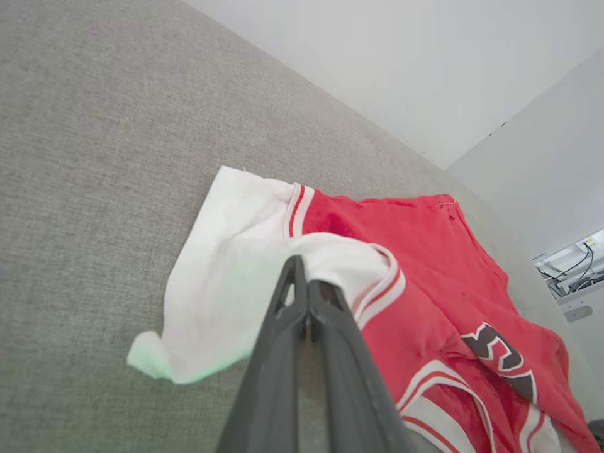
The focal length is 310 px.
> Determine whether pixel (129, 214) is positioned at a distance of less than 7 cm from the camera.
no
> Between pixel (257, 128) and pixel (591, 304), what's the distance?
around 1535 mm
